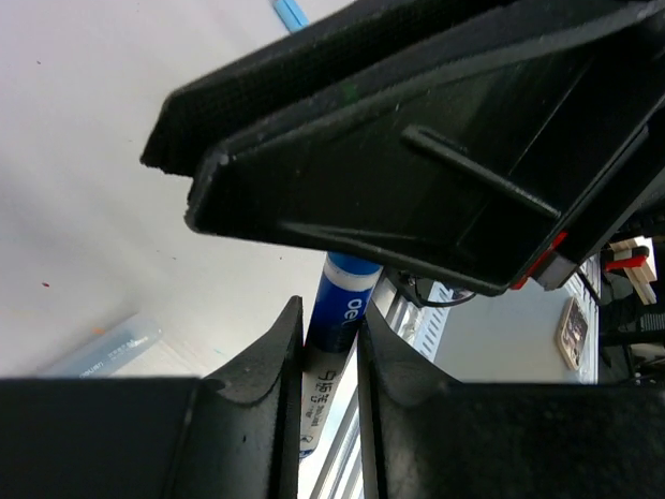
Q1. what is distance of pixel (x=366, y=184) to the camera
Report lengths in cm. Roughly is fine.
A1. Around 7 centimeters.

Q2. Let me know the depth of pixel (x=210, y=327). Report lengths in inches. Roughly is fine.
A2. Its depth is about 13 inches.

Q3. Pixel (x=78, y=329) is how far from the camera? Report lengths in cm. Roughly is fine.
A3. It's roughly 26 centimeters from the lens.

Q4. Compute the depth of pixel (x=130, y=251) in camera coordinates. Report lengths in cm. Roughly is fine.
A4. Its depth is about 29 centimeters.

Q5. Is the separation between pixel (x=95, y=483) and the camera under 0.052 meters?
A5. Yes.

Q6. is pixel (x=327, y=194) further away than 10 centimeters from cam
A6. No.

